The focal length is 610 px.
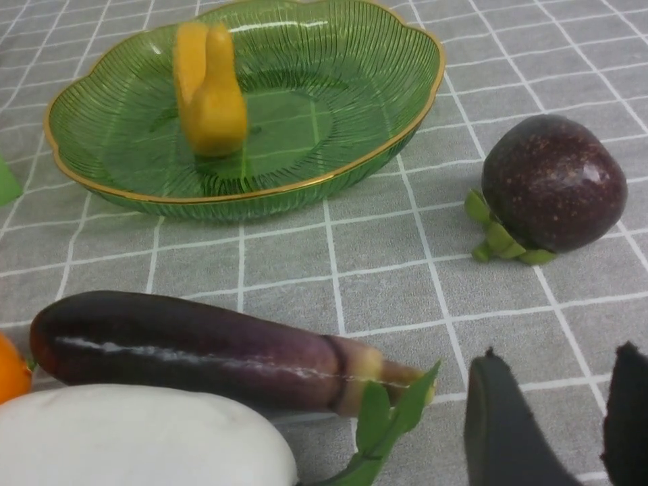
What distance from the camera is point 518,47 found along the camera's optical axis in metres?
0.451

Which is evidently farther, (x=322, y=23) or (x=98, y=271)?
(x=322, y=23)

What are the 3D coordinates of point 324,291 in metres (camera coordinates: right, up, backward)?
(0.000, -0.024, -0.300)

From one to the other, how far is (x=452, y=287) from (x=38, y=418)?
183mm

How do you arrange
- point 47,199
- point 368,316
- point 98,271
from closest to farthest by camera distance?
point 368,316 → point 98,271 → point 47,199

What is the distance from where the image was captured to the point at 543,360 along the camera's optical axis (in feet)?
0.837

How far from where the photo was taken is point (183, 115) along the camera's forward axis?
0.379 meters

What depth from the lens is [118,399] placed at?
0.691ft

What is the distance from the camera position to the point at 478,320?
275 millimetres

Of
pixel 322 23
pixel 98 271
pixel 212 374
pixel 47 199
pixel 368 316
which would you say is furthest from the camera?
pixel 322 23

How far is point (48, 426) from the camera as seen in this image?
8.00 inches

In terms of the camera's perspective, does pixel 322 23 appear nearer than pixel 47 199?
No

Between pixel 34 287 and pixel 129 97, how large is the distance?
0.570 feet

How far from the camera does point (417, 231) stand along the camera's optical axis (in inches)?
12.70

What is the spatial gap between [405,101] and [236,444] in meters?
0.264

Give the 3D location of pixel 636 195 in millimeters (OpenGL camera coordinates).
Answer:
(163, 25, -322)

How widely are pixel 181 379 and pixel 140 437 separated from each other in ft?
0.133

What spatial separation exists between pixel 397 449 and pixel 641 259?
150 millimetres

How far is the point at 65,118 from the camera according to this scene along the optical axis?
1.272 feet

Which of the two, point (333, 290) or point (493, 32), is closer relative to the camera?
point (333, 290)

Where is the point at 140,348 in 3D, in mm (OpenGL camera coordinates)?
(-71, -41, -236)

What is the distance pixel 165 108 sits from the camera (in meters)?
0.449

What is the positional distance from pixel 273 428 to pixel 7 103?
0.410 metres
